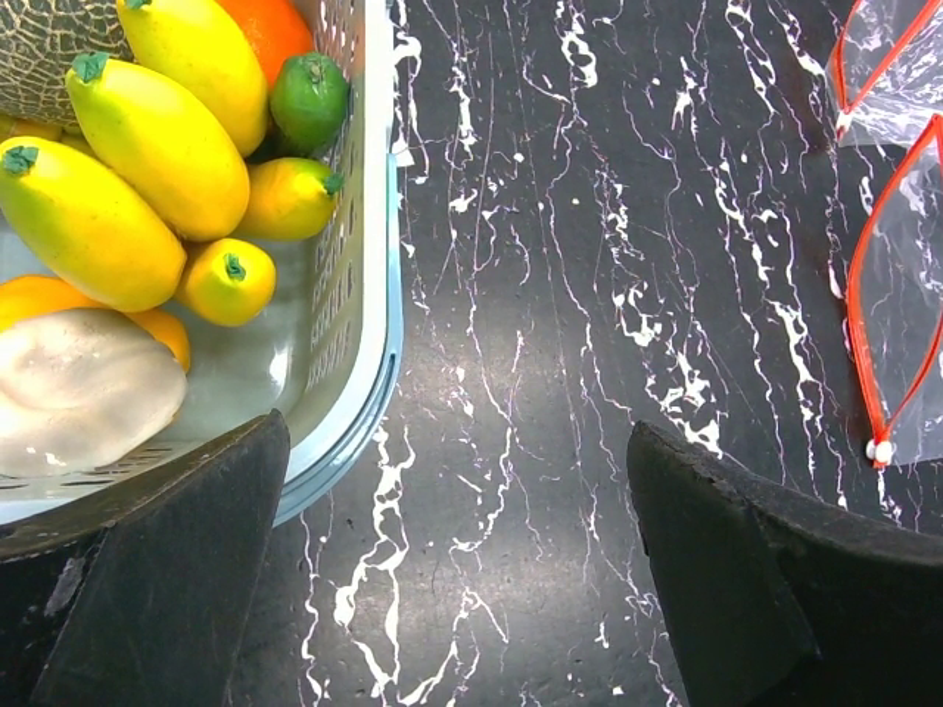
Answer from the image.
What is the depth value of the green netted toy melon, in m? Approximately 0.182 m.
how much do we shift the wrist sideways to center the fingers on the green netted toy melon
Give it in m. 0.132 m to the left.
